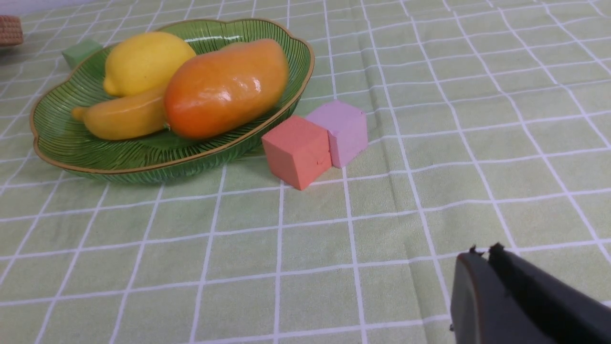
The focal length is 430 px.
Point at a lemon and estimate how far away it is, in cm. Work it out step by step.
Position in the image: (145, 59)
Edge pixels: (105, 76), (188, 44)
Span in pixels = sqrt((188 - 105)^2 + (76 - 44)^2) = 89 px
Real span: about 7.8 cm
Distance from the camera = focal length * real span / span in pixels = 430 * 7.8 / 89 = 37.7 cm
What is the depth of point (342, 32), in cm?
51.0
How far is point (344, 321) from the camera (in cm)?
24.0
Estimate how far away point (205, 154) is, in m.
0.305
